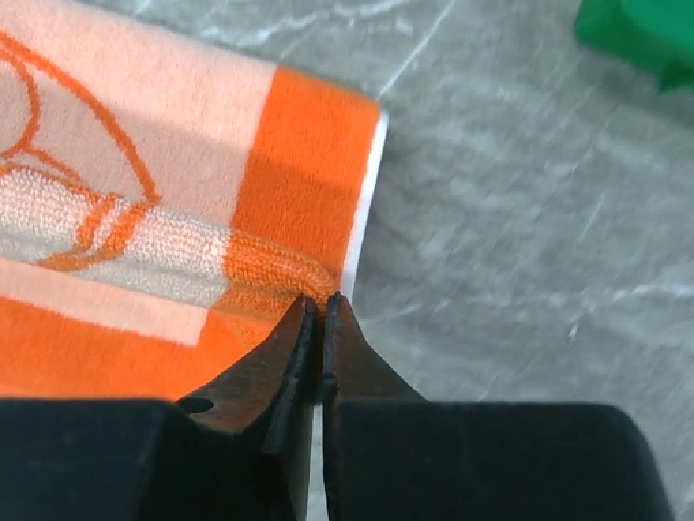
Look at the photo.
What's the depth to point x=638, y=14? Depth: 19.9 centimeters.
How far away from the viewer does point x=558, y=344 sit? About 28.0 centimeters from the camera.
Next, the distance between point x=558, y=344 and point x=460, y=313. Best guess: 5.6 centimeters.
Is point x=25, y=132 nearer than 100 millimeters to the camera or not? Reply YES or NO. NO
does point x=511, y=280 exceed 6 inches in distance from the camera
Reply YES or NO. YES
